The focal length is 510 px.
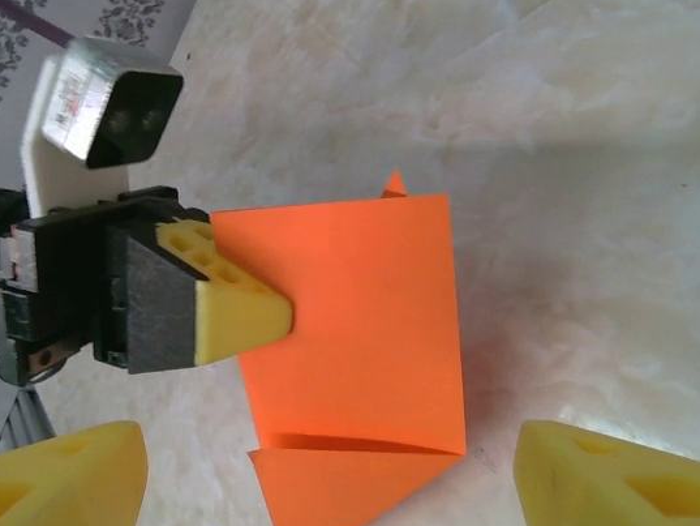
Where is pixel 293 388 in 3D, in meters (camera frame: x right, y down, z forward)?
(-0.022, 0.049, 0.200)

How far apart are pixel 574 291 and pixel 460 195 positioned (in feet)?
0.273

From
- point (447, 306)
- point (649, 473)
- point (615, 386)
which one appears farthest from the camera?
point (615, 386)

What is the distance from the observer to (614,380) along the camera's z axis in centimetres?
19.6

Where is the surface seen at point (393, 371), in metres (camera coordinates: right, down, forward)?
(0.015, 0.039, 0.185)

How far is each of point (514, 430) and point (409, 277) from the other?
91mm

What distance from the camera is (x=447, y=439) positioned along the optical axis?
0.617 ft

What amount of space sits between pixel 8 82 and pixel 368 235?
2.266ft

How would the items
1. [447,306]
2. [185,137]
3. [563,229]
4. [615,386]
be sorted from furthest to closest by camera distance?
[185,137] → [563,229] → [615,386] → [447,306]

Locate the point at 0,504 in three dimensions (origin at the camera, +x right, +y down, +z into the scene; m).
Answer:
(-0.050, 0.034, 0.071)

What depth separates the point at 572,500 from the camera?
0.076 m

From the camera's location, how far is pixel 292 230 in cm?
18.2

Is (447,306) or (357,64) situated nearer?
(447,306)

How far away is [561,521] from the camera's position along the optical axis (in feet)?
0.261

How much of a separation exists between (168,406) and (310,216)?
299mm

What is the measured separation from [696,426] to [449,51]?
242 mm

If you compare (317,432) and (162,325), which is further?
(317,432)

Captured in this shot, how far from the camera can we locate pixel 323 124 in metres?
0.391

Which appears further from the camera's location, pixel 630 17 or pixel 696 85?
pixel 630 17

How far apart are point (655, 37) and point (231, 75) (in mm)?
434

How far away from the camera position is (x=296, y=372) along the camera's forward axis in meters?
0.197

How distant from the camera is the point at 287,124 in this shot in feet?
1.409

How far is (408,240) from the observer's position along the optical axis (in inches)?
6.71
